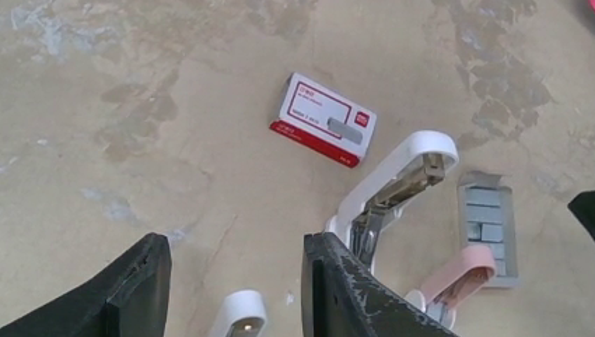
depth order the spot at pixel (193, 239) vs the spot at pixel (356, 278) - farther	the spot at pixel (193, 239)
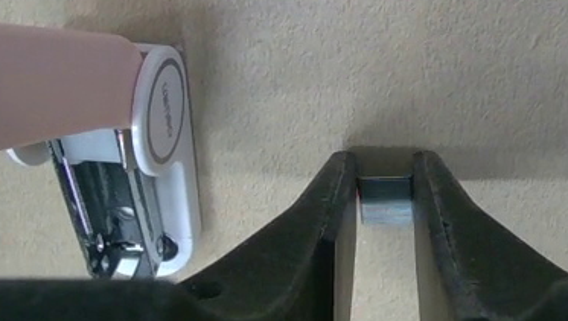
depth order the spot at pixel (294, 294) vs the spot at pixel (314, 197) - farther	the spot at pixel (314, 197)
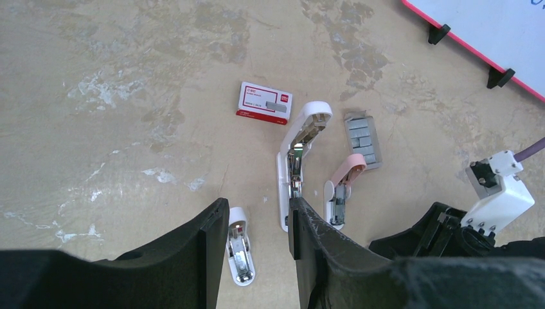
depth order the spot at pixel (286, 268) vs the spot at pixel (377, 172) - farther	the spot at pixel (377, 172)
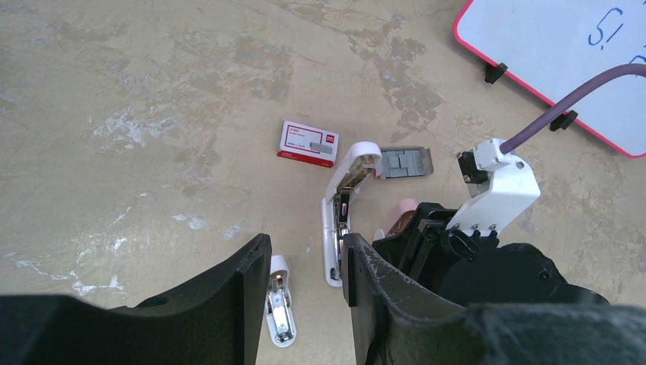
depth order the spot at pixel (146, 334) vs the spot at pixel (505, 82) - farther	the spot at pixel (505, 82)
